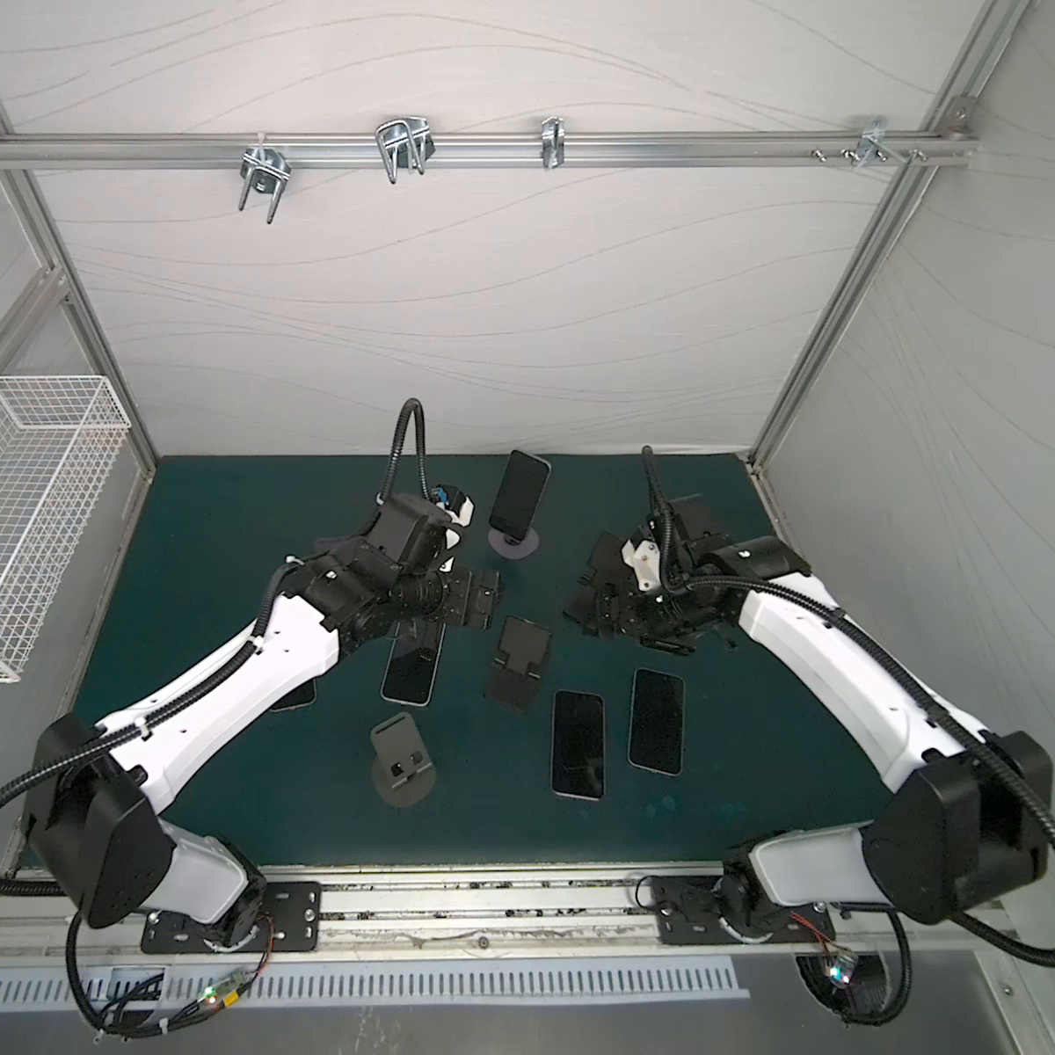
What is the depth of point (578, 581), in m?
1.011
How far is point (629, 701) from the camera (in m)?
0.926
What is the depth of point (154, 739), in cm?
43.9
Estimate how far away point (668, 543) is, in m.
0.666
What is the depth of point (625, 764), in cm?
86.7
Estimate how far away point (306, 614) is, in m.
0.528
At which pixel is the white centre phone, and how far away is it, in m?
(396, 683), 0.934 m
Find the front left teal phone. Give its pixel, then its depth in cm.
(654, 697), 92.2 cm
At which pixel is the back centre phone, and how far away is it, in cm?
(525, 479), 100.8 cm
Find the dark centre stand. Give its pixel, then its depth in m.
(517, 668), 0.915 m
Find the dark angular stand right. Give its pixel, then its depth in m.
(597, 600), 0.762 m
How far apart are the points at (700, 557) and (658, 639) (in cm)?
16.6
